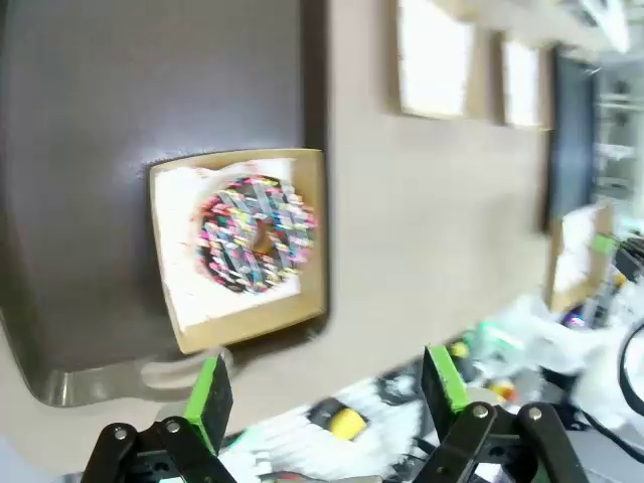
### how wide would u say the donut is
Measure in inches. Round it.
4 inches

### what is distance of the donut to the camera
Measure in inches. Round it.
11 inches

